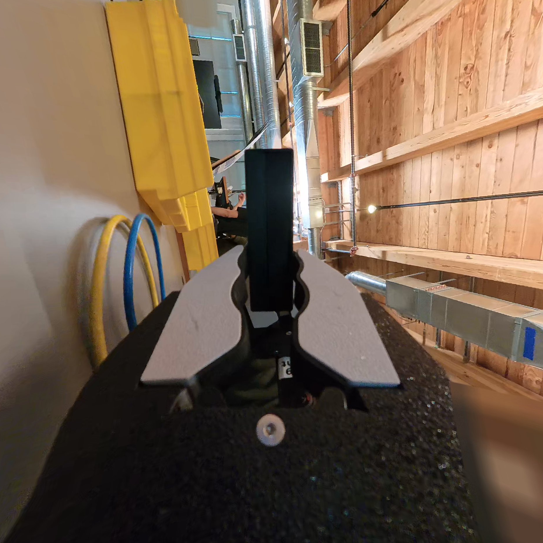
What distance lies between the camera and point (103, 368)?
65mm

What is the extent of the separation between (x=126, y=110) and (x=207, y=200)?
228mm

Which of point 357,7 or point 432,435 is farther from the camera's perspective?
point 357,7

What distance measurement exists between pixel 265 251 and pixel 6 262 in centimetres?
10.4

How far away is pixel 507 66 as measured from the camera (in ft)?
6.344

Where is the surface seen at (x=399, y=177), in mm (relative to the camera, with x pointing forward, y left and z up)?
(3139, -1721, 1260)

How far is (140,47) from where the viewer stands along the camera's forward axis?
12.61 inches

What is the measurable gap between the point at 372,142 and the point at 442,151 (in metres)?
1.160

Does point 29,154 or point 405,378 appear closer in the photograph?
point 405,378

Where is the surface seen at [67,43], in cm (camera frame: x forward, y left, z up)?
(18.0, 15.8, 17.6)

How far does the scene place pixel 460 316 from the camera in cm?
187.5

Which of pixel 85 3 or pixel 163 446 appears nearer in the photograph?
pixel 163 446

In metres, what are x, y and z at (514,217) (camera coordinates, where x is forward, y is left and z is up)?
(2.079, -2.163, 0.479)

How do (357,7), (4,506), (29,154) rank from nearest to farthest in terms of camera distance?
(4,506) < (29,154) < (357,7)

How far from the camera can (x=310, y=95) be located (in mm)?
3506

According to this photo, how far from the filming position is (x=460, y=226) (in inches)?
99.36

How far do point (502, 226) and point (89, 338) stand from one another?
3.069 meters

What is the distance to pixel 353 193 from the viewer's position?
3.208 metres

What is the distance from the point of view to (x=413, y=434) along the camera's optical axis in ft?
0.171

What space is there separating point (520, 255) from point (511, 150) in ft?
3.004

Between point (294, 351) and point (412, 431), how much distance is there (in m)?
0.034

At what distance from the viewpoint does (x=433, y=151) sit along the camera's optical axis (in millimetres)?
2633

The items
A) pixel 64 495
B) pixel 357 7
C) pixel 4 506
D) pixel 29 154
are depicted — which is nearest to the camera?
pixel 64 495
